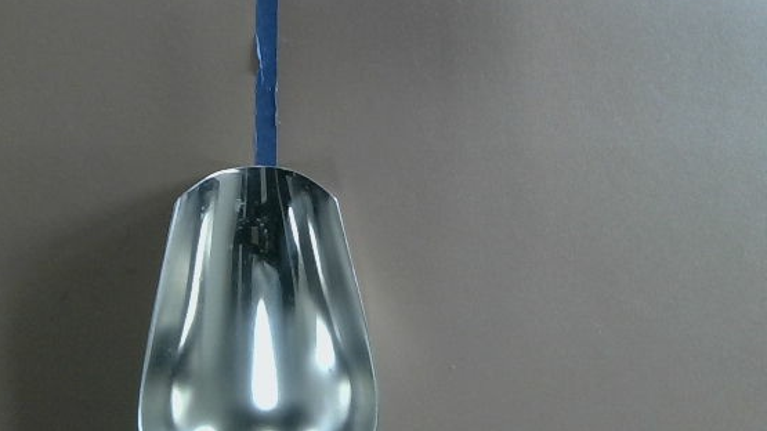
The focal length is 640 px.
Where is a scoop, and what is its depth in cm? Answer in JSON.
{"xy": [259, 386], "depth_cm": 27.1}
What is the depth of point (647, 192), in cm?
30.5
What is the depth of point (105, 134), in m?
0.293
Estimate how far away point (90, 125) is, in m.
0.293
